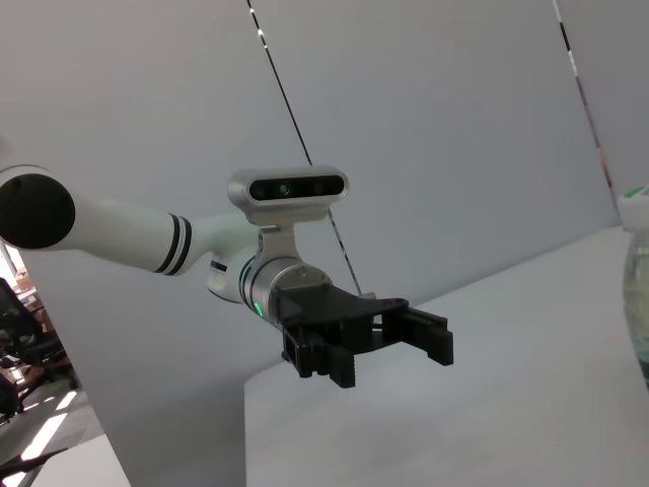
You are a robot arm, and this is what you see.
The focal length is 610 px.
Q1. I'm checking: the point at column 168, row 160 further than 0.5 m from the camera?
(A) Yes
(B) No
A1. A

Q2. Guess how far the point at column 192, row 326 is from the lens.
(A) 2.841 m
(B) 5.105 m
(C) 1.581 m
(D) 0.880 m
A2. D

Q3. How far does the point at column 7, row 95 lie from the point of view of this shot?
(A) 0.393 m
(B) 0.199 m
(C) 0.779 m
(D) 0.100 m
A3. C

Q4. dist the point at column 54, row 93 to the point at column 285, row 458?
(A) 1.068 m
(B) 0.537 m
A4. B

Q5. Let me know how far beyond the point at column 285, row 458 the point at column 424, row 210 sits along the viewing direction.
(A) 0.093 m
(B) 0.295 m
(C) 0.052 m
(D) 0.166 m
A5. B

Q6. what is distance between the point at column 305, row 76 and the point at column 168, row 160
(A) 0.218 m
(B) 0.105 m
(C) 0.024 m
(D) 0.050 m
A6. A

